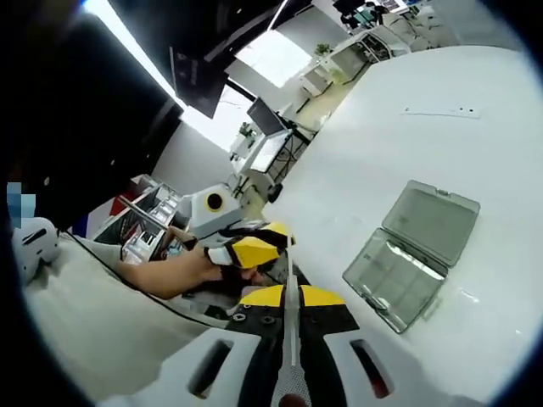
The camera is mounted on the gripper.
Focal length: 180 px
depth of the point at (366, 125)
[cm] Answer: 56.2 cm.
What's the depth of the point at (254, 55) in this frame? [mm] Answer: 3505 mm.
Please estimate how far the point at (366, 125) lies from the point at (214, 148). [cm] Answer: 414.0 cm.
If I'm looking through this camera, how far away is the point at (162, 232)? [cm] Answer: 163.5 cm.
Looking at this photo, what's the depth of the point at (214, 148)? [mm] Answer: 3977 mm.
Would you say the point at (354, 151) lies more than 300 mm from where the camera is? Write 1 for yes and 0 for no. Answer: 1
